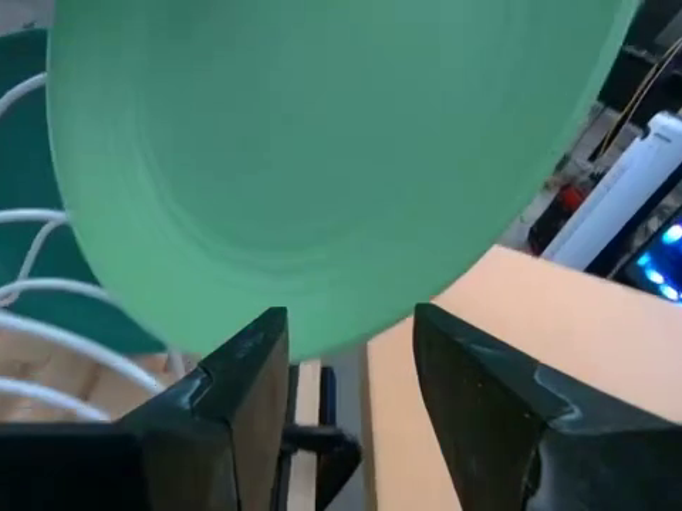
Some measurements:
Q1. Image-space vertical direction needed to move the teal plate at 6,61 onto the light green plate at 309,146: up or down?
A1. down

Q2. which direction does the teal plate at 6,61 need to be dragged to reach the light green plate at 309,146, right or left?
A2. right

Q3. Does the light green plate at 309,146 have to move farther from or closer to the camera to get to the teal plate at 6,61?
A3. farther

